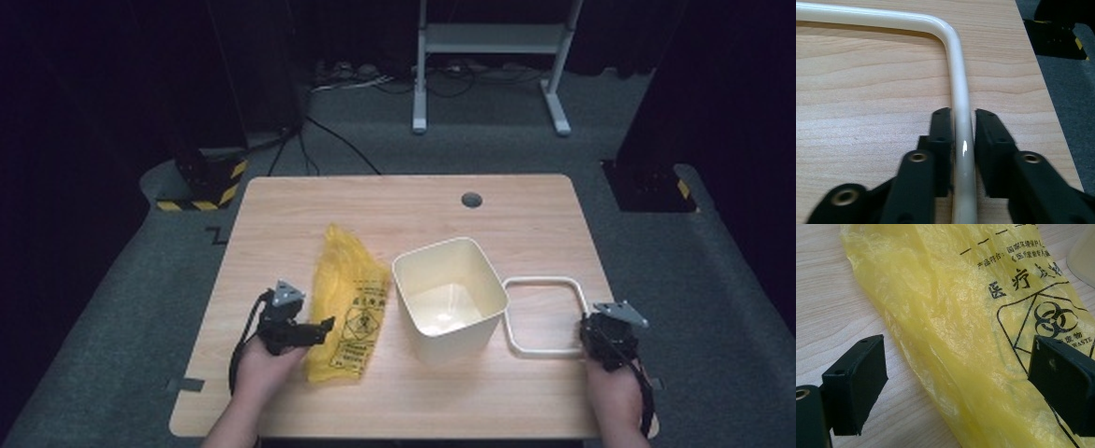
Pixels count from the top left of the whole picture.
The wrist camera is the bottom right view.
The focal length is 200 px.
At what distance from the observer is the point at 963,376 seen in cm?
11.4

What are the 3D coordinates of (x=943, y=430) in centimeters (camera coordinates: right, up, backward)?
(-0.1, -5.5, -11.6)

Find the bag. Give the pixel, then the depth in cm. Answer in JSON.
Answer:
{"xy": [963, 317], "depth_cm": 14.7}

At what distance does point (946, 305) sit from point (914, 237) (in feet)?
0.211

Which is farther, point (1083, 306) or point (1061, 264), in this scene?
point (1061, 264)

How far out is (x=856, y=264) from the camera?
15.3cm

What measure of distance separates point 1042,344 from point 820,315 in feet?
0.468

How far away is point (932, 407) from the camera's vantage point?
0.122m

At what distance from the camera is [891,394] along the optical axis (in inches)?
4.81

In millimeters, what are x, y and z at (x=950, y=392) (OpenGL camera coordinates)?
(3, -30, -107)

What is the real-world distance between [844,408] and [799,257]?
16.1 cm

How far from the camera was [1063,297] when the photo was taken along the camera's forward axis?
0.486ft

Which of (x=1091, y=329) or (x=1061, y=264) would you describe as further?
(x=1061, y=264)

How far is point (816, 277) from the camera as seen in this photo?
15.7cm

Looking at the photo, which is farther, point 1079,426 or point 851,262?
point 851,262

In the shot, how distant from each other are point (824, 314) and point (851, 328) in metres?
0.024

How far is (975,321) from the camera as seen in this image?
147 millimetres

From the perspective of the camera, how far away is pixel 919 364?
0.385 ft
